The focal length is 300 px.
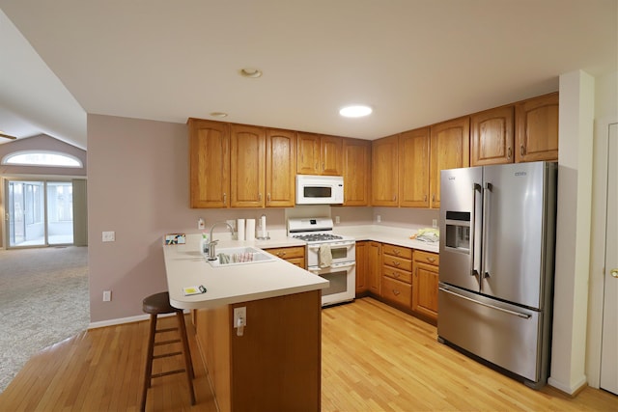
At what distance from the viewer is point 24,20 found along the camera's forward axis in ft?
4.88

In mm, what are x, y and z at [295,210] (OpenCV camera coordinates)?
(-189, 70, 4332)

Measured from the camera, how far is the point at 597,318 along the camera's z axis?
228cm

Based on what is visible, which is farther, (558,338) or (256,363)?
(558,338)

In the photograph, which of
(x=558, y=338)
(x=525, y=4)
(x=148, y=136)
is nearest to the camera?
(x=525, y=4)

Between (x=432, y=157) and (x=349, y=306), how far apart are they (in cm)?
218

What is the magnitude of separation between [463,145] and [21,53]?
14.6ft

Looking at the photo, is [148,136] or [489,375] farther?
[148,136]

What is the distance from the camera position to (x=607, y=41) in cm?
174

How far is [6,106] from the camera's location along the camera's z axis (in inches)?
203

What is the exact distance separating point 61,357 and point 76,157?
8107mm

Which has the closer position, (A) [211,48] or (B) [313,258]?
(A) [211,48]

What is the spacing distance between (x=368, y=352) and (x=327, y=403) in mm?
816

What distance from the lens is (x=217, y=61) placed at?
1979 mm

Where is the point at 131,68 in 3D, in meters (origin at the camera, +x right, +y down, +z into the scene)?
(-1.24, -0.96, 2.09)

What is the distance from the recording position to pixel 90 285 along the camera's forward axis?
10.8 ft

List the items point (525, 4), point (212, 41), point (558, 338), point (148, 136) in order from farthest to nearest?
point (148, 136), point (558, 338), point (212, 41), point (525, 4)

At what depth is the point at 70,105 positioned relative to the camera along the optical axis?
4.14 metres

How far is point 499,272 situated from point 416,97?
65.3 inches

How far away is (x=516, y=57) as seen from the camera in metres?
1.93

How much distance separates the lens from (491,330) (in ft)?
8.28

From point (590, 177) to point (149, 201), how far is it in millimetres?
4199

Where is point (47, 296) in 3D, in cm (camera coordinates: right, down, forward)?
(-387, 134, 442)
